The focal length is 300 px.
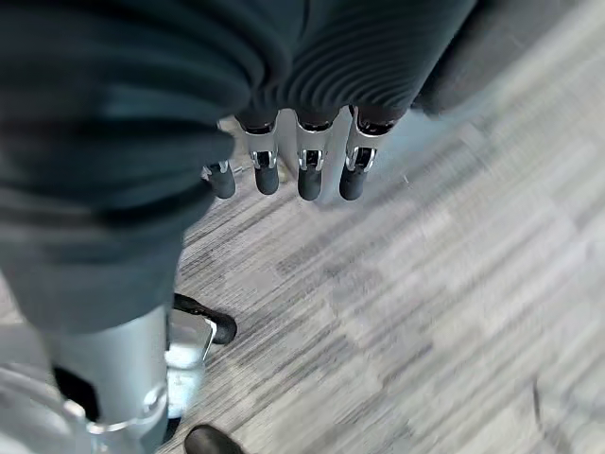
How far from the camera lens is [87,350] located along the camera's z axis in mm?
74

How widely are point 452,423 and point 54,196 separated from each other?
29.36 inches

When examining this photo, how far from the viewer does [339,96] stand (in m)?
0.09

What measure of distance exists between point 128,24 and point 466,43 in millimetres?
289

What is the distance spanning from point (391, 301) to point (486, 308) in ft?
0.65

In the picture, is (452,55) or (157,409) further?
(452,55)

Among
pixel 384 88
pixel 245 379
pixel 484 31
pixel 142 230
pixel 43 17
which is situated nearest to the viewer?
pixel 43 17

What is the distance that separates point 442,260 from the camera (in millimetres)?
633

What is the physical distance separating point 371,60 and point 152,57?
5.3 cm

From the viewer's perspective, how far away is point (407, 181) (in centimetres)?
66.0

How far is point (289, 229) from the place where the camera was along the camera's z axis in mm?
636

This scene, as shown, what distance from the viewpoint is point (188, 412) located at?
57.4cm

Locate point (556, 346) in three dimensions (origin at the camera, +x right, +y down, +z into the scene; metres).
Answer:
(0.556, 0.219, 0.612)

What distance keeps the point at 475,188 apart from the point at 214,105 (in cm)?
74.1

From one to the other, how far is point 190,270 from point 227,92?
0.59 m

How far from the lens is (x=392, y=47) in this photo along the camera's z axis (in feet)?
0.24

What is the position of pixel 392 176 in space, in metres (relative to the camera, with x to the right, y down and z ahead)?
(0.233, -0.144, 0.662)

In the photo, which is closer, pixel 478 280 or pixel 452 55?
pixel 452 55

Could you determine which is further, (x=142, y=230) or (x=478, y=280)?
(x=478, y=280)

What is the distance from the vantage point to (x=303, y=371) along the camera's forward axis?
59.5 cm

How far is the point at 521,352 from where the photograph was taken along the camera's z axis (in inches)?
23.97

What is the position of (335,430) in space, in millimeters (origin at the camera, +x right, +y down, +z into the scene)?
(92, 370, 582)

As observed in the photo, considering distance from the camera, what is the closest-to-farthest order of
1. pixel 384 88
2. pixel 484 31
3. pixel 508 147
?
pixel 384 88
pixel 484 31
pixel 508 147
